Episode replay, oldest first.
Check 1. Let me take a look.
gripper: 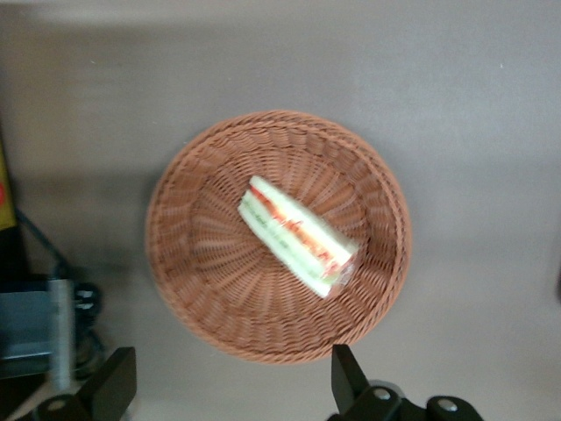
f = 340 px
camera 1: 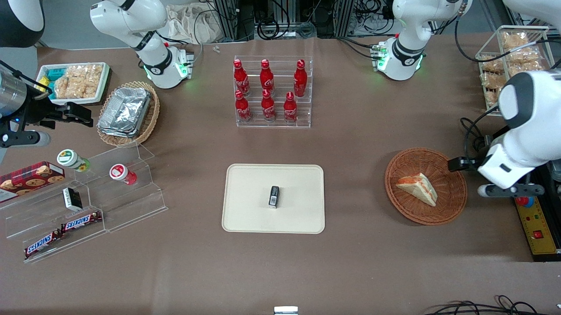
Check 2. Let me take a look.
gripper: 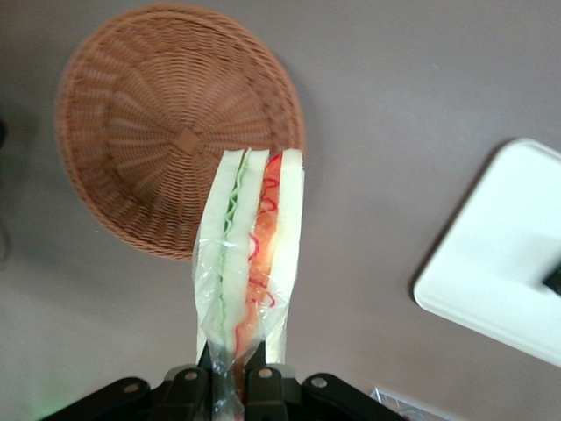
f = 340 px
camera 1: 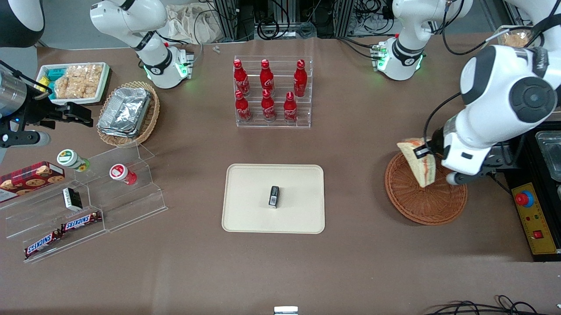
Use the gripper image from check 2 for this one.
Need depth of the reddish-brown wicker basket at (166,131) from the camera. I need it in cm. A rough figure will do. 43 cm
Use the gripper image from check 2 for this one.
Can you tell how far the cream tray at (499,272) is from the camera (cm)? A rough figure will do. 49 cm
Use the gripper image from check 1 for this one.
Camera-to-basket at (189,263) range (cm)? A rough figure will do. 42 cm
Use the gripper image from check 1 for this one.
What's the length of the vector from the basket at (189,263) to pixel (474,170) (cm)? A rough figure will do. 36 cm
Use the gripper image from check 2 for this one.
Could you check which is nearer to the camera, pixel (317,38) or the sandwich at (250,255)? the sandwich at (250,255)
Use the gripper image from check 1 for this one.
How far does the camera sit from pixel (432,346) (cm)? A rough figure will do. 46 cm
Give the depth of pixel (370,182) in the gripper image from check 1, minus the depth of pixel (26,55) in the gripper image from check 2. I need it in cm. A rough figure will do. -6 cm
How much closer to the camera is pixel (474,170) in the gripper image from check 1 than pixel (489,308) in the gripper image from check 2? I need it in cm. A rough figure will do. 10 cm
